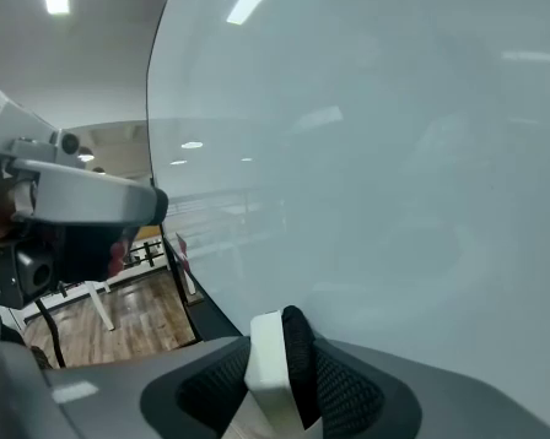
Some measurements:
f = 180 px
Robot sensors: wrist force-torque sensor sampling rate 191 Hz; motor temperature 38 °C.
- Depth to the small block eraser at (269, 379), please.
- 7.1 centimetres
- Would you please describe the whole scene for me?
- A large, glossy white surface fills most of the view and reflects the ceiling lights. At the bottom, a dark gripper holds a white object with a black side, and part of a white and black mechanism is visible on the left. Behind it is a room with a wood-look floor and lights on the ceiling.
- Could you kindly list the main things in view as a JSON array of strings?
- ["glossy white board", "gripper jaws", "white and black block", "white and black mechanism", "wood-look floor", "ceiling lights"]
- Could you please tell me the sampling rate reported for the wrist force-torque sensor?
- The wrist force-torque sensor's sampling rate is 191 Hz.
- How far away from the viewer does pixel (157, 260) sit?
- 258.3 centimetres
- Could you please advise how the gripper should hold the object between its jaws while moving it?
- Firmly, without letting it slip.
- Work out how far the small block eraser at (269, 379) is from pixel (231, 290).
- 17.8 centimetres
